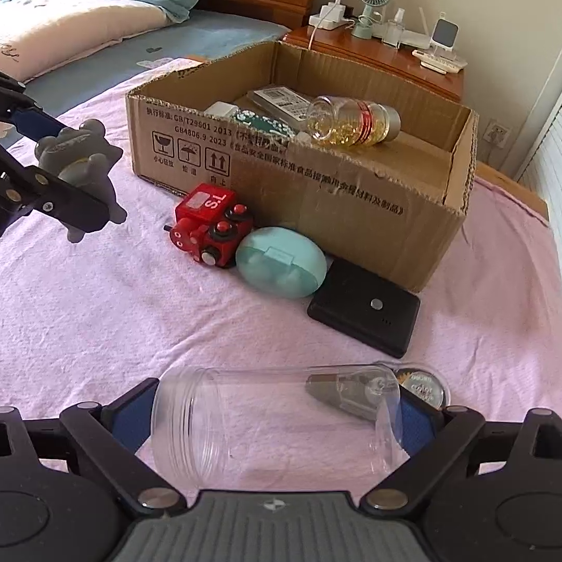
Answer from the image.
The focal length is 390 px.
gripper opening for the black flat box at [364, 312] ... 7 centimetres
the mint oval case at [281, 262] width ... 6 centimetres
camera depth of the red toy truck at [209, 231] ... 24 centimetres
the mint oval case at [281, 262] range from camera ... 24 centimetres
